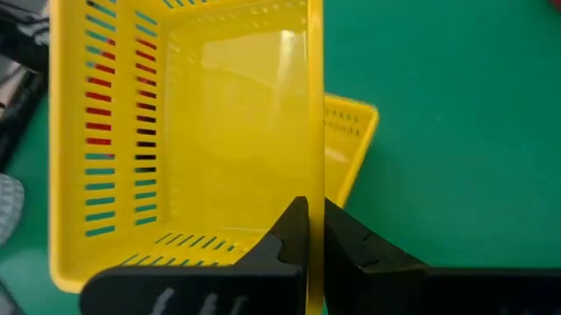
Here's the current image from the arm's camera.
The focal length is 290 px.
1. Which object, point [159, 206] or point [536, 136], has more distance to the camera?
Point [536, 136].
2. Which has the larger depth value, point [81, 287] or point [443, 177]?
Point [443, 177].
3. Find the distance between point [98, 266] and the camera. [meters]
0.123 m.
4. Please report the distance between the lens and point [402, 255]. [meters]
0.062 m.
